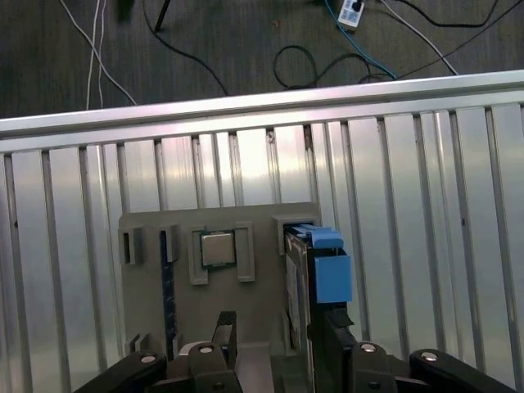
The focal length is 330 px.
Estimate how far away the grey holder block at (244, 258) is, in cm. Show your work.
Real span ~ 5.9 cm
Opposite edges: (243, 221), (246, 281)
Span in pixels = sqrt((246 - 243)**2 + (281 - 221)**2) = 60 px
Distance from the camera = focal length * real span / span in pixels = 330 * 5.9 / 60 = 32.5 cm
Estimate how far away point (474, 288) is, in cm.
34.7
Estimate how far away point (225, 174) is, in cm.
34.6
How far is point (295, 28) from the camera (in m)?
1.20
